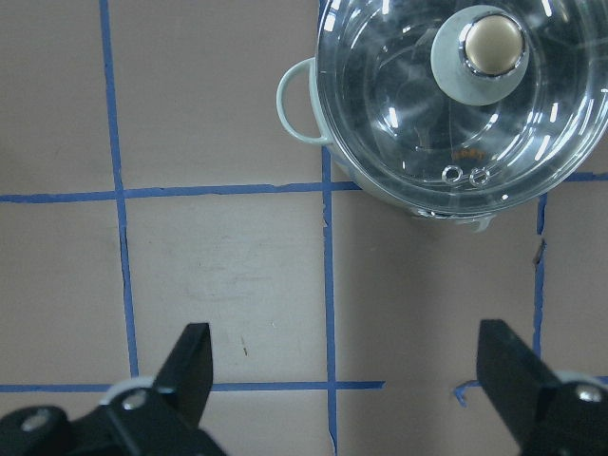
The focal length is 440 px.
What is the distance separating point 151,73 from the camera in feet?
1.62

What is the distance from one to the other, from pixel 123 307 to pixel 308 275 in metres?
0.22

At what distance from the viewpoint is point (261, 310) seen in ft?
1.67

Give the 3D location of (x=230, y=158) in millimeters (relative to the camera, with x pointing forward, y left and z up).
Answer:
(499, 86, 81)

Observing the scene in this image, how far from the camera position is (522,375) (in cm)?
11.1

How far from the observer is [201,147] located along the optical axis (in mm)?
499

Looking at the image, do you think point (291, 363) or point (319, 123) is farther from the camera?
point (291, 363)

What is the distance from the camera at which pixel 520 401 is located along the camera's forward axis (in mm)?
112

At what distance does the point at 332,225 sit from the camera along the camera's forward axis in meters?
0.50

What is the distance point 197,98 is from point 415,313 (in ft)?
1.14

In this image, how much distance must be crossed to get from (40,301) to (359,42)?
1.496 feet

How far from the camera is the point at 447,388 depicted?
50.4 cm

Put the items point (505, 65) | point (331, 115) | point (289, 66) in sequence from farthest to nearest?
point (289, 66) → point (331, 115) → point (505, 65)

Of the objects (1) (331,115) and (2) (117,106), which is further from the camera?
(2) (117,106)

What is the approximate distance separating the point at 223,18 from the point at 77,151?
0.22m

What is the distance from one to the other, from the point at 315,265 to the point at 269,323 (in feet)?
0.28

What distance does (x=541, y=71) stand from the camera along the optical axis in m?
0.36

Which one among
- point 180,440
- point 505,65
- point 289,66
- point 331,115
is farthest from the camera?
point 289,66

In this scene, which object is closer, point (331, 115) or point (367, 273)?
point (331, 115)

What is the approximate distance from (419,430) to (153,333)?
12.90 inches

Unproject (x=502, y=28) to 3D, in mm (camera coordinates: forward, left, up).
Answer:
(273, -122, 125)

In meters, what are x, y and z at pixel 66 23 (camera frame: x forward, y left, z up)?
(0.491, 0.268, 0.231)

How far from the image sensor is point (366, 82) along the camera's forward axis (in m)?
0.36
